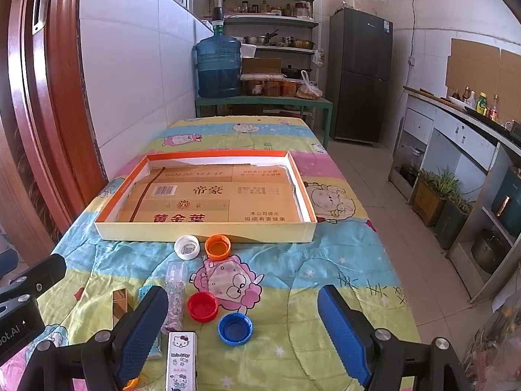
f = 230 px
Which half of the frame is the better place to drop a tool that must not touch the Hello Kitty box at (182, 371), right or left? Right
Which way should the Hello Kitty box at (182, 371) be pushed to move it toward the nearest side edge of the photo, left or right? Left
